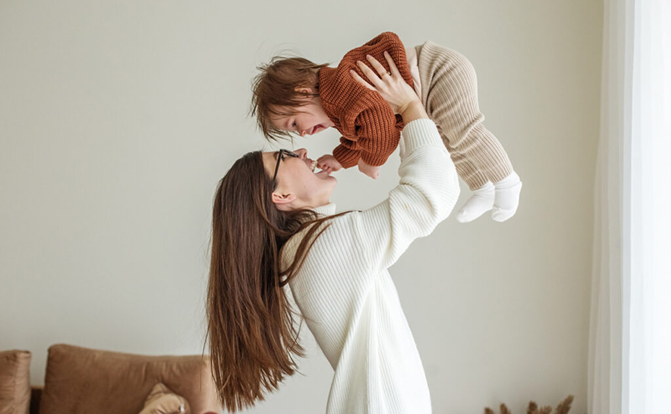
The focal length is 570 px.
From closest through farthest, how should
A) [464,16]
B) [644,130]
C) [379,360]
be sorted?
[379,360]
[644,130]
[464,16]

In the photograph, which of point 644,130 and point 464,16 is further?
point 464,16

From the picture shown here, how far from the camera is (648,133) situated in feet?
6.10

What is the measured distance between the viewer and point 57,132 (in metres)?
2.79

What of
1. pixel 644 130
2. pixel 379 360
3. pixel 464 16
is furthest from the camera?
pixel 464 16

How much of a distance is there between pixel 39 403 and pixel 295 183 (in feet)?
6.59

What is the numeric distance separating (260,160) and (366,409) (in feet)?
2.08

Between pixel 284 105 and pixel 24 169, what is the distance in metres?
1.98

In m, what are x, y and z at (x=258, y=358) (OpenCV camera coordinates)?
(-0.18, 0.36, 1.34)

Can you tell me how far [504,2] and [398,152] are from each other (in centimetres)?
84

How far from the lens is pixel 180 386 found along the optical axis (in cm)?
237

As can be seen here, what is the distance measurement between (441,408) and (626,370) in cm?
97

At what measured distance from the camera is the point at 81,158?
2.78 metres

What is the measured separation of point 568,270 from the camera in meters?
2.65

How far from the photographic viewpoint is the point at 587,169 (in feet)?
8.60

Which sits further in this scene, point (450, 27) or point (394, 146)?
point (450, 27)

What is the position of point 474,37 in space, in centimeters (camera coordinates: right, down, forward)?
(64, -79, 262)

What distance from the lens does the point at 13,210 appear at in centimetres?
282

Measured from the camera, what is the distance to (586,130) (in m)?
2.61

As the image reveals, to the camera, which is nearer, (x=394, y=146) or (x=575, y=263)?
(x=394, y=146)

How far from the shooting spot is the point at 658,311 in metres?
1.82

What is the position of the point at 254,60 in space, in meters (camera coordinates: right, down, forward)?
(-0.39, -0.70, 2.70)

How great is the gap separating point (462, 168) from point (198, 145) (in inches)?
61.1
